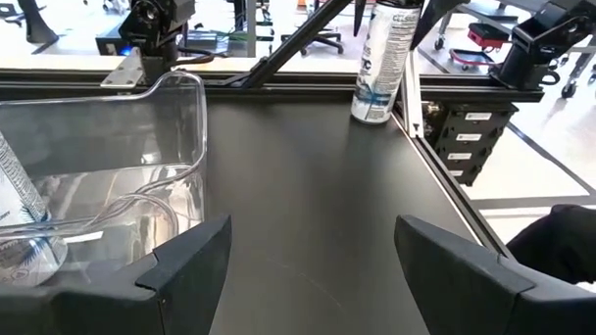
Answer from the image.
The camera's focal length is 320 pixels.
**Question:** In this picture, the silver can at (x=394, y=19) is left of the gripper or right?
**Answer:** right

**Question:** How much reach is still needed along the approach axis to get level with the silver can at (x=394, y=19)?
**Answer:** 32.0 centimeters

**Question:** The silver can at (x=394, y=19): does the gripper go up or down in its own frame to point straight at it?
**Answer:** up

